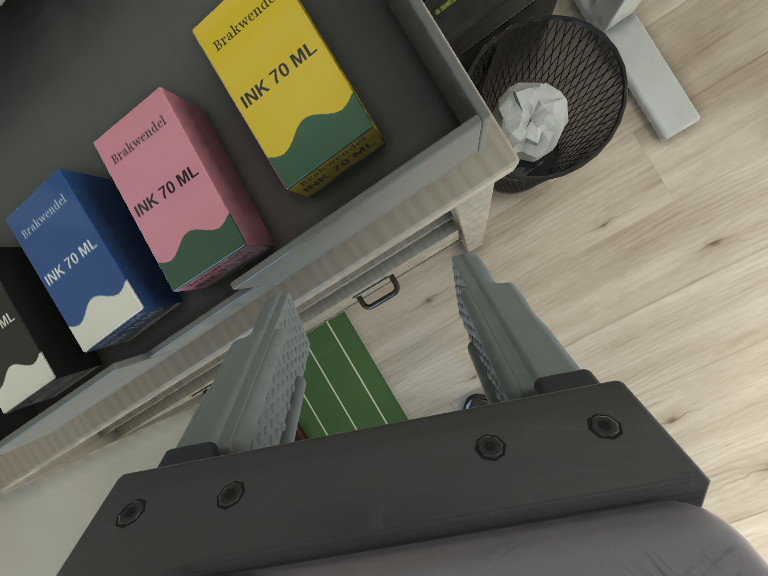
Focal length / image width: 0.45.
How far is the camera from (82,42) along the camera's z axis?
220 mm

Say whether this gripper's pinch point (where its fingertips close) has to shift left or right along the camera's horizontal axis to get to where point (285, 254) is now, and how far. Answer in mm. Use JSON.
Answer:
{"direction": "left", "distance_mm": 41}

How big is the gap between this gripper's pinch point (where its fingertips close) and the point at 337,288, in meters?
0.387

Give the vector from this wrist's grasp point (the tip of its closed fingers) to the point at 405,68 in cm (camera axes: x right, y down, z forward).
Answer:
(1.4, -11.7, 2.9)

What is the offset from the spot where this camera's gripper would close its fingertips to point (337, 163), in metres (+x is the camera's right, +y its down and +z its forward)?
(-0.019, -0.066, 0.021)

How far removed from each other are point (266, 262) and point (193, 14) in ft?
0.516

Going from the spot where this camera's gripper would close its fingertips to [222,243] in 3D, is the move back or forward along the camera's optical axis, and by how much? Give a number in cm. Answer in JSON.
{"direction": "forward", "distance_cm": 2.6}

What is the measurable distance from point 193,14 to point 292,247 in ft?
0.516

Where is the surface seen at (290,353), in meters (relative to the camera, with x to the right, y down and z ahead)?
(-0.034, 0.024, 0.133)

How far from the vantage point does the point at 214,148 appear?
0.197 meters

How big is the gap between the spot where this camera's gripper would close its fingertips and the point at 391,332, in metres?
0.895

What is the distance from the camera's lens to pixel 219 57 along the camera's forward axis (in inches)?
6.72

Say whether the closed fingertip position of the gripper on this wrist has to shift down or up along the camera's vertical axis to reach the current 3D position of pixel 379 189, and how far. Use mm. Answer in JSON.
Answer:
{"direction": "up", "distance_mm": 47}

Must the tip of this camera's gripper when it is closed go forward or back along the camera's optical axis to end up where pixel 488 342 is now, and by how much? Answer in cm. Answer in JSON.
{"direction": "back", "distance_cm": 5.8}

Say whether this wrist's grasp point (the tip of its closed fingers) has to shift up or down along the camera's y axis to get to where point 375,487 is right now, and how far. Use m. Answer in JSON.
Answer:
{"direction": "down", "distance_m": 0.024}

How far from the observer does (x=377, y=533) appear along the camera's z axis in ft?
0.164

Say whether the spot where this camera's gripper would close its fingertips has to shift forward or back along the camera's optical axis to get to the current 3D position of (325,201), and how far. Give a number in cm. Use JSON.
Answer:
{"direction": "forward", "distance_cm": 4.4}

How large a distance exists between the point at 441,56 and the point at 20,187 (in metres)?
0.282

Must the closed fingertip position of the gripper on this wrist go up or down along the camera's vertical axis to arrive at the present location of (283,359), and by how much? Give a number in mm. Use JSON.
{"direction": "down", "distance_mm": 19}

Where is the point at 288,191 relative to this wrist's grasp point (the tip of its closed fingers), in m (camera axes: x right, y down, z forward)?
(-0.050, -0.060, 0.048)
